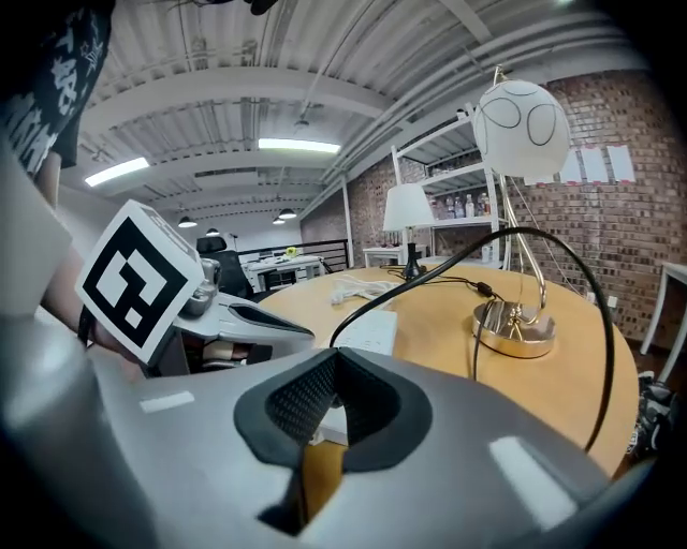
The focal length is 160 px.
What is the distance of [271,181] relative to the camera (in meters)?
3.443

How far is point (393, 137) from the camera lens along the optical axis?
1.968 meters

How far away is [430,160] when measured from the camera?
4.999 ft

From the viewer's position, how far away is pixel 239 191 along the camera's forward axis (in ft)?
11.064

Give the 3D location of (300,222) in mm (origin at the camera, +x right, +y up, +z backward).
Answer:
(-1390, 1528, -4982)

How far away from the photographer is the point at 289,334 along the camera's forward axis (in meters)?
0.137

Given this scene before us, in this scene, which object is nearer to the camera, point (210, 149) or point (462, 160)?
point (462, 160)

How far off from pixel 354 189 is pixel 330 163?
2.317 feet

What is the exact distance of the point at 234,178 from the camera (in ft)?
8.308

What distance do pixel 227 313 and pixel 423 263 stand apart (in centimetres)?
163.0

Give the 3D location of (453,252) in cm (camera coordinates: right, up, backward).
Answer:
(127.6, 20.2, -165.7)

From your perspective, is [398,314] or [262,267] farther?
[262,267]

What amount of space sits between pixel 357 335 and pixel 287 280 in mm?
3108

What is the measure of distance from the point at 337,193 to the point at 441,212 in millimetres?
2654

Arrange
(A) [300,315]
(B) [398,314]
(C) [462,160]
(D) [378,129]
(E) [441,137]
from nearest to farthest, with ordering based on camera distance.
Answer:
(B) [398,314] < (A) [300,315] < (E) [441,137] < (C) [462,160] < (D) [378,129]

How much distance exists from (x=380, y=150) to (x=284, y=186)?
2605mm

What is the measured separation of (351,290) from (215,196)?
4.574 metres

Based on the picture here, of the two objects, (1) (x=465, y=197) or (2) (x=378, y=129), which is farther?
(2) (x=378, y=129)

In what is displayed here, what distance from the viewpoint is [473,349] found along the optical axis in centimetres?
17.4

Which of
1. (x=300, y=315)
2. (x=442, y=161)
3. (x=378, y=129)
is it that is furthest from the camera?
(x=378, y=129)

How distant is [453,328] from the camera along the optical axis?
9.09 inches

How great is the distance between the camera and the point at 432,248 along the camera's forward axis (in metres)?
1.864

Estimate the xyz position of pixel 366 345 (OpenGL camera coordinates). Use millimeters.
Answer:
(29, -94, -188)
